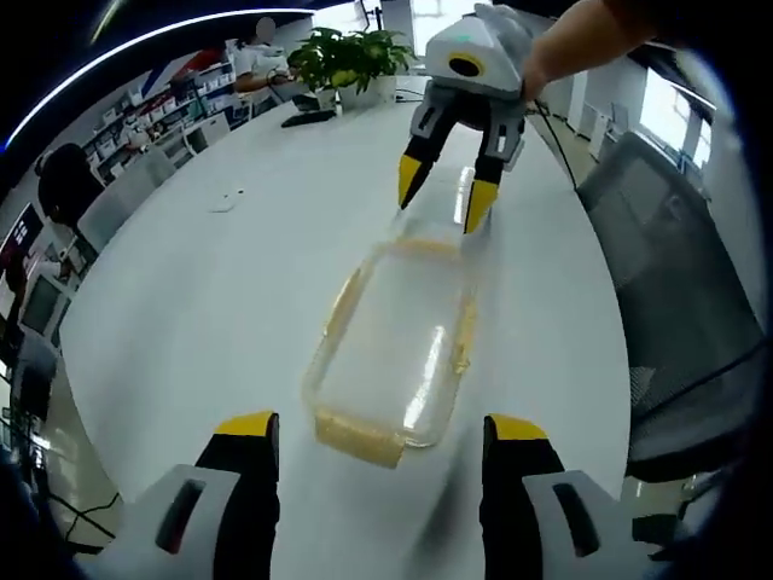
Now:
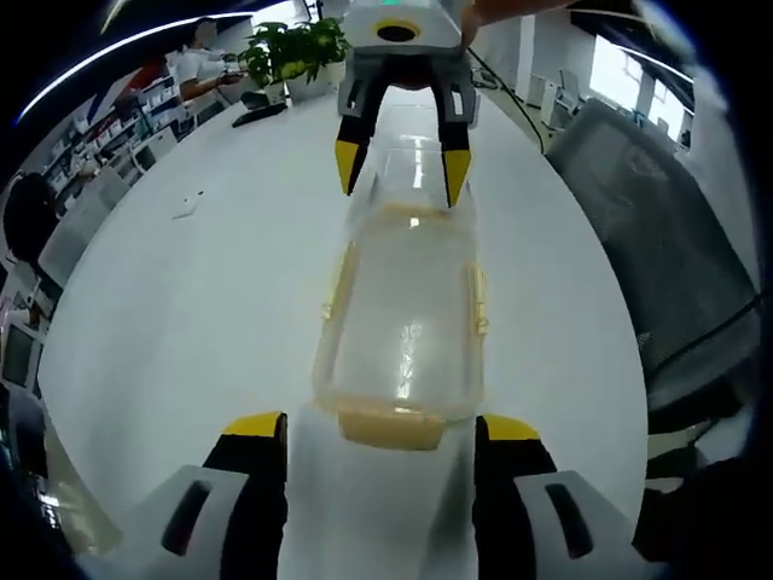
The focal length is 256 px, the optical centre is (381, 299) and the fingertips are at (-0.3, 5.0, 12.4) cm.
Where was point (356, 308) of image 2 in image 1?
[354, 330]
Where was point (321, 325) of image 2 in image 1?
[320, 341]
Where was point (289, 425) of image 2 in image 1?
[280, 425]
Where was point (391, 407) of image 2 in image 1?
[363, 423]
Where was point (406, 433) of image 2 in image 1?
[373, 448]
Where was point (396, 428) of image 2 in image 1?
[364, 442]
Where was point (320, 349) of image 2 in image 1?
[314, 362]
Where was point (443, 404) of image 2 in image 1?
[413, 428]
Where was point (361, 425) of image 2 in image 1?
[334, 434]
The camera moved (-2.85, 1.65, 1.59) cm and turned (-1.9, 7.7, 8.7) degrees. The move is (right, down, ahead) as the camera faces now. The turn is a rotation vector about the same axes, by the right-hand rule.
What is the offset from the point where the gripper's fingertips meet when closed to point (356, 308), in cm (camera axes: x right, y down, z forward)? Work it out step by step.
In image 1: (354, 330)
Lens distortion: small
Corrected for the turn = (354, 330) rotated by (1.9, -7.7, -8.7) degrees = (323, 328)
Parallax in x = 323 - 356 = -33 px
Pixels from centre = 323 - 381 = -58 px
Depth = (focal length * move right - pixels from centre * move ahead) / parallax = (256 * (-2.85) - (-58) * 1.59) / (-33) = (-729.6 - (-92.22)) / (-33) = -637.38 / (-33) = 19.3 cm
Right of the camera = (x - centre x) * depth / focal length = (356 - 381) * 19.3 / 256 = -1.9 cm
Down from the camera = (y - centre y) * depth / focal length = (308 - 299) * 19.3 / 256 = 0.7 cm
From the fingertips = (right, down, depth) - fingertips = (-1.9, 0.7, 19.3) - (-0.3, 5.0, 12.4) = (-1.6, -4.3, 6.9) cm
Between the fingers? no
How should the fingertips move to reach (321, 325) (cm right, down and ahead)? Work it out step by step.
In image 1: (320, 341)
Lens distortion: small
Corrected for the turn = (320, 341) rotated by (1.9, -7.7, -8.7) degrees = (290, 346)
Parallax in x = 290 - 321 = -31 px
Pixels from centre = 290 - 381 = -91 px
Depth = (focal length * move right - pixels from centre * move ahead) / parallax = (256 * (-2.85) - (-91) * 1.59) / (-31) = (-729.6 - (-144.69)) / (-31) = -584.91 / (-31) = 18.9 cm
Right of the camera = (x - centre x) * depth / focal length = (321 - 381) * 18.9 / 256 = -4.4 cm
Down from the camera = (y - centre y) * depth / focal length = (325 - 299) * 18.9 / 256 = 1.9 cm
From the fingertips = (right, down, depth) - fingertips = (-4.4, 1.9, 18.9) - (-0.3, 5.0, 12.4) = (-4.1, -3.1, 6.5) cm
Between the fingers? no
